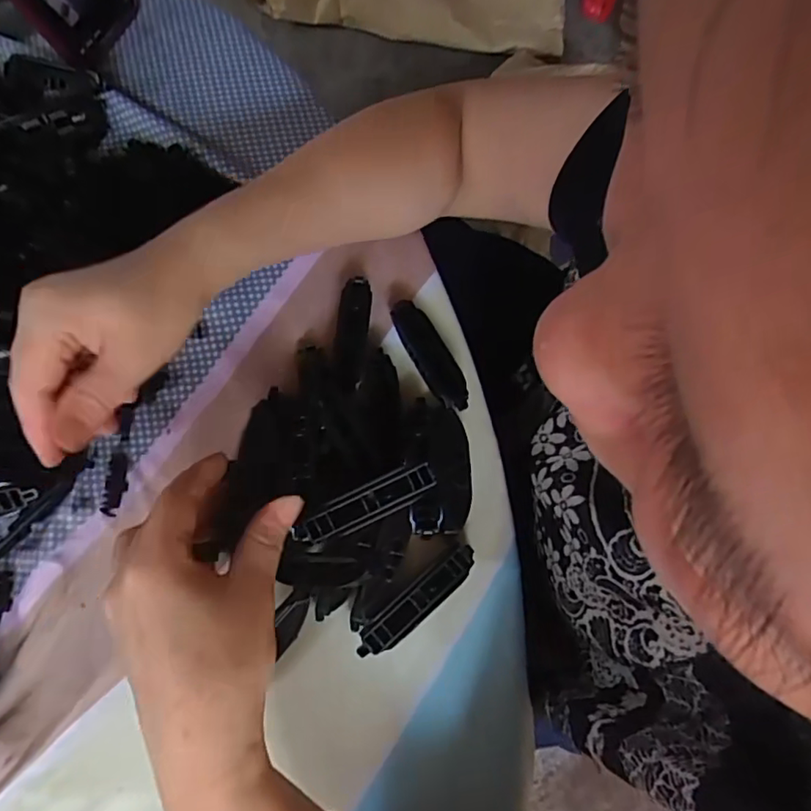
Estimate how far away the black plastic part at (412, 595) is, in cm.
32.5
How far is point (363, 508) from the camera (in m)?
0.297
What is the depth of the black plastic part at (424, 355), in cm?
36.3
